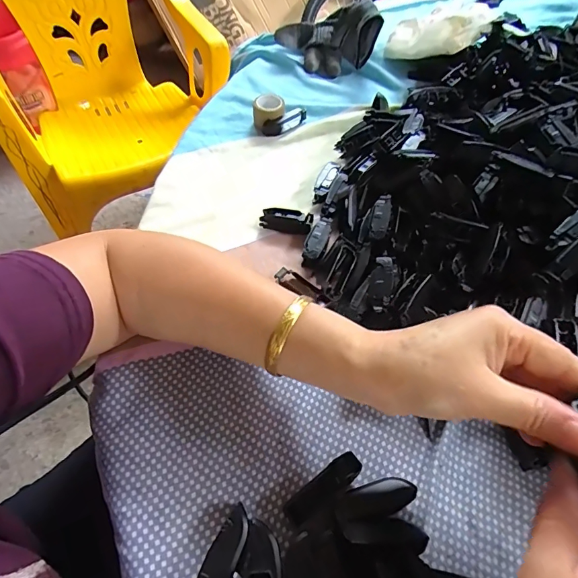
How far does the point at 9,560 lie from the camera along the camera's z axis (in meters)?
0.228

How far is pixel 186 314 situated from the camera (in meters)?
0.273

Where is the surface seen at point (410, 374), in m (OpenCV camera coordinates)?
(0.059, 0.042, 0.201)

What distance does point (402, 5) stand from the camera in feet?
2.116

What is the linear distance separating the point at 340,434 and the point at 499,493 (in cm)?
11.0

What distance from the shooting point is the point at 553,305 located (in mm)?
285

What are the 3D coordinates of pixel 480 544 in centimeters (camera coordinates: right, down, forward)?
(12.0, 16.0, 25.8)

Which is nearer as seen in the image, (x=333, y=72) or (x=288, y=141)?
(x=288, y=141)

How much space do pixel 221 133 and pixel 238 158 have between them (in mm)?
60

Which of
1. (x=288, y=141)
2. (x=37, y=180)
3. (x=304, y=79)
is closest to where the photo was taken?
(x=288, y=141)

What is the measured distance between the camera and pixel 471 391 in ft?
0.638

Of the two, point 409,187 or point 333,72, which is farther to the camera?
point 333,72

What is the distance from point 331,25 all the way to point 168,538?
1.869 ft

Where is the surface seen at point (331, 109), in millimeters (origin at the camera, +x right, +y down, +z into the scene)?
(50, -212, 487)

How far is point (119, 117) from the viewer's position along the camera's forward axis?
1247mm

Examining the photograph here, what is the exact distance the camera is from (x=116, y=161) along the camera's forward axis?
1.161 m

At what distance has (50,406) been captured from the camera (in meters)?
1.066

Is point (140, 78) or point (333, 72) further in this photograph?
point (140, 78)

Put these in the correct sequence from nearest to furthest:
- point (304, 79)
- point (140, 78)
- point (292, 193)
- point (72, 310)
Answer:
1. point (72, 310)
2. point (292, 193)
3. point (304, 79)
4. point (140, 78)

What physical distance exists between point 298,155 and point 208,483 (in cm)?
32.9

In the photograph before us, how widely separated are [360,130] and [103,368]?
1.104ft

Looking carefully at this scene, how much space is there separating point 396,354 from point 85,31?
54.16 inches

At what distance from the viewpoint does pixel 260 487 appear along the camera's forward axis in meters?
0.268
